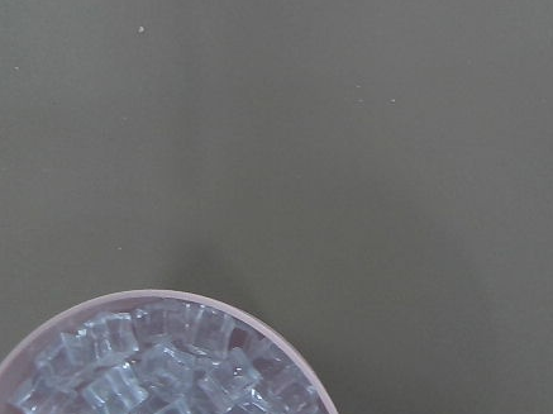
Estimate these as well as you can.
Q: what is distance of the ice at (115, 393) to the camera
No need to be exact.
A: 0.32 m.
Q: To pick up the ice at (115, 393), how wide is it across? No need to be exact.
A: 0.03 m.
